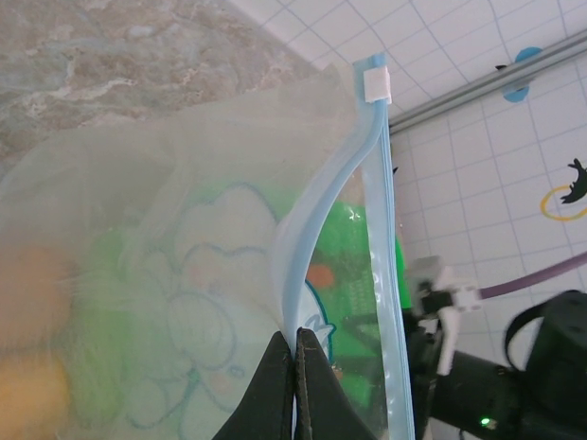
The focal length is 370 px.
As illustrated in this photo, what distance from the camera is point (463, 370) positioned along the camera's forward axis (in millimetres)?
276

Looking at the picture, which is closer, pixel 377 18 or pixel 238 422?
pixel 238 422

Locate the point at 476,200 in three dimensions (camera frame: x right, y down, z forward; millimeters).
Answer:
(392, -42, 796)

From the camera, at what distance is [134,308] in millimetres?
289

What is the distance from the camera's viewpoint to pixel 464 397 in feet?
0.876

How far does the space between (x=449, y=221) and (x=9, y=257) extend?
78.8 cm

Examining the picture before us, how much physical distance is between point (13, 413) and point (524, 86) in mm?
945

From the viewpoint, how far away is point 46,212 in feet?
0.971

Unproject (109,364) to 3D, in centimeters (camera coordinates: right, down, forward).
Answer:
(-13.8, 10.9, 27.4)

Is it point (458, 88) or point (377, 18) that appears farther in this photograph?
point (458, 88)

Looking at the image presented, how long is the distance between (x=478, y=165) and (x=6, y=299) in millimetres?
837

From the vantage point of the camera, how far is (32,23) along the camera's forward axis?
332mm

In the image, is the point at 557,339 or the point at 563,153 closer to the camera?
the point at 557,339

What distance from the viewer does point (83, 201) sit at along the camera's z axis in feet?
1.046

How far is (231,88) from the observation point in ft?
1.675

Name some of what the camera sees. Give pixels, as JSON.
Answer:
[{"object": "zipper", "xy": [381, 239]}]

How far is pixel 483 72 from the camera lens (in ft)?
2.596

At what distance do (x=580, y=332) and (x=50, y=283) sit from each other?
1.177 feet
